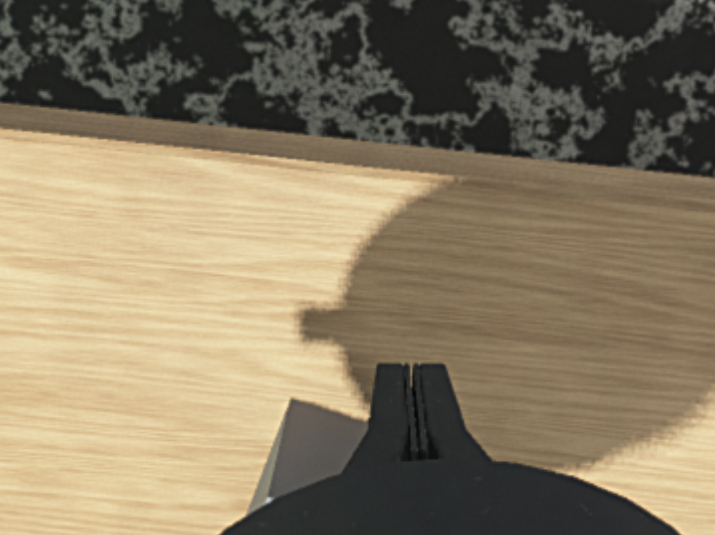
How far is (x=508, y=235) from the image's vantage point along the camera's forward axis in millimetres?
210

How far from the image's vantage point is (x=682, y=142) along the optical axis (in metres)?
0.992

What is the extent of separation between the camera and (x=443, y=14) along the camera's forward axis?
37.26 inches

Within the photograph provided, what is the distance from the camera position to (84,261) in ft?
0.718

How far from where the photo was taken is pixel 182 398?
23.4 cm

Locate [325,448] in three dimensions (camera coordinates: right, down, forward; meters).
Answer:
(-0.008, 0.046, 0.217)

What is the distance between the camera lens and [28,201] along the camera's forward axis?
0.699 feet

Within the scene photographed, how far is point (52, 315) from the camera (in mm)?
226

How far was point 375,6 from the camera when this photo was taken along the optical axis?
3.106ft

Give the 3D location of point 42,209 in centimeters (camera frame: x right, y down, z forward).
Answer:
(-8.1, -1.5, 21.4)

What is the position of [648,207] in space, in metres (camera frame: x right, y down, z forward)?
(0.073, -0.015, 0.206)

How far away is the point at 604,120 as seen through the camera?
98.6 cm
